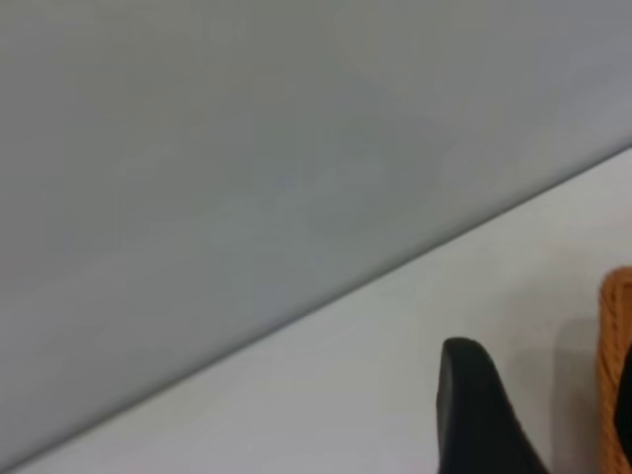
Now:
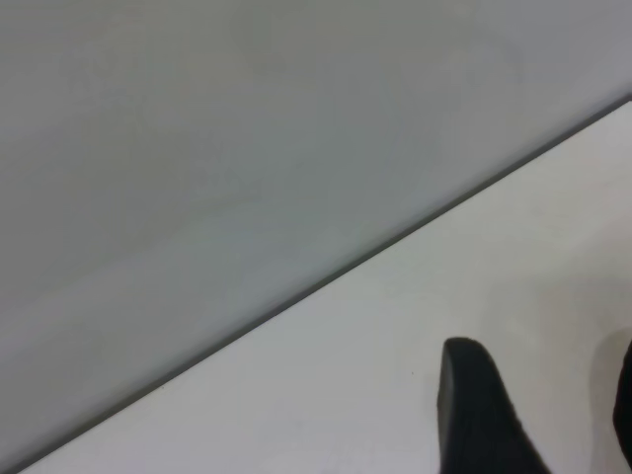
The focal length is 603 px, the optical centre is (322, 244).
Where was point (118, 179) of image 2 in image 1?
[175, 226]
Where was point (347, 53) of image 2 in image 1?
[313, 155]
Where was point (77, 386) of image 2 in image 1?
[145, 366]
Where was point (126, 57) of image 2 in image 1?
[181, 160]
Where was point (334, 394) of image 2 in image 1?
[315, 381]
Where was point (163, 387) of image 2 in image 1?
[200, 373]
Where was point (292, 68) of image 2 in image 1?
[278, 164]
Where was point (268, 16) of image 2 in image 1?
[259, 136]
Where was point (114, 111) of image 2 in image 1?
[173, 187]
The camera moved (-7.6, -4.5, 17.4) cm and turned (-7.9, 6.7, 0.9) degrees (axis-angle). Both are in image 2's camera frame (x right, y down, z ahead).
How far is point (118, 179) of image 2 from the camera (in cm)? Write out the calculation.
Same point in image 1: (175, 226)
Lens distortion: small
Corrected for the turn = (175, 226) rotated by (7.9, -6.7, -0.9) degrees = (94, 143)
Disparity in y = 143 − 179 = -36 px
Pixels from centre = 143 − 244 = -101 px
Depth = (focal length × move down − pixels from centre × move ahead) ÷ disparity = (603 × (-4.5) − (-101) × 17.4) ÷ (-36) = (-2713.5 − (-1757.4)) ÷ (-36) = -956.1 ÷ (-36) = 26.6 cm
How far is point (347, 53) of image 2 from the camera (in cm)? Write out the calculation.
Same point in image 1: (313, 155)
Lens distortion: small
Corrected for the turn = (313, 155) rotated by (7.9, -6.7, -0.9) degrees = (238, 67)
Disparity in x = 238 − 347 = -109 px
Pixels from centre = 238 − 322 = -84 px
Depth = (focal length × move right − pixels from centre × move ahead) ÷ disparity = (603 × (-7.6) − (-84) × 17.4) ÷ (-109) = (-4582.8 − (-1461.6)) ÷ (-109) = -3121.2 ÷ (-109) = 28.6 cm
